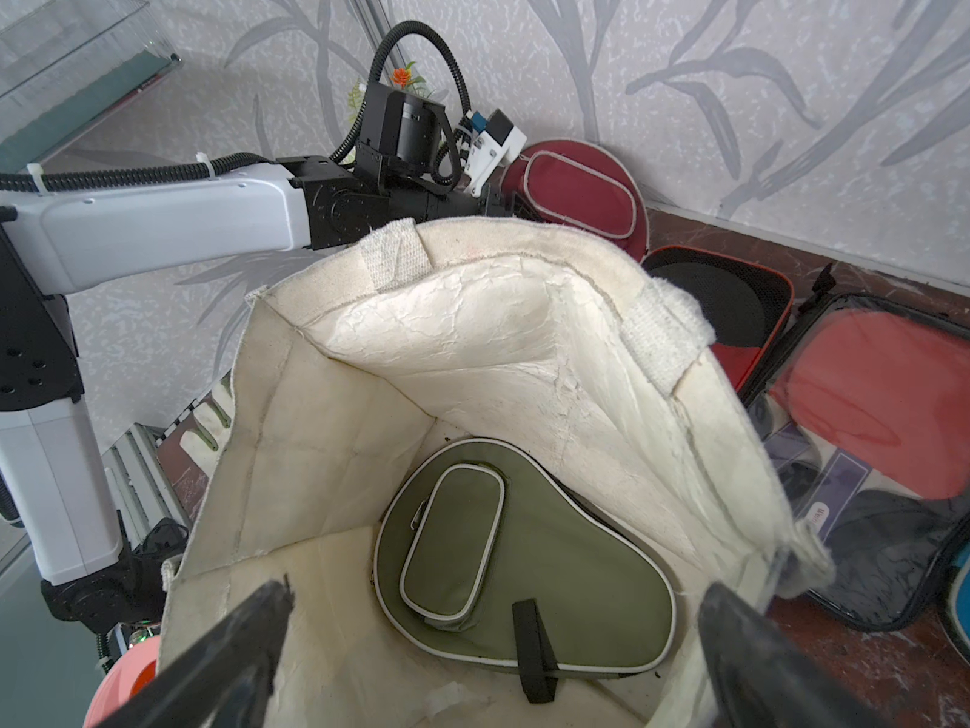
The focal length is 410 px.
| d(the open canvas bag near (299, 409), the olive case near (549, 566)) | 26 cm |
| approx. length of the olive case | 26 cm |
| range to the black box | 45 cm |
